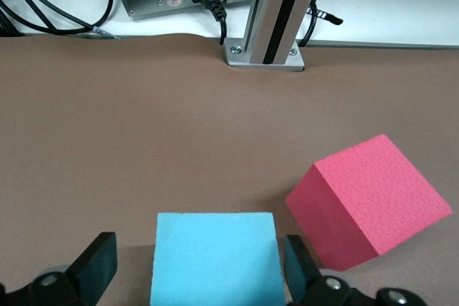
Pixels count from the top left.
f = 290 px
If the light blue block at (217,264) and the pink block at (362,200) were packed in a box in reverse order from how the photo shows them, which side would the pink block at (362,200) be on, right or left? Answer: left
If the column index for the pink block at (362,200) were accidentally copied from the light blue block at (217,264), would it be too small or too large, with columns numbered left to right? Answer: too small
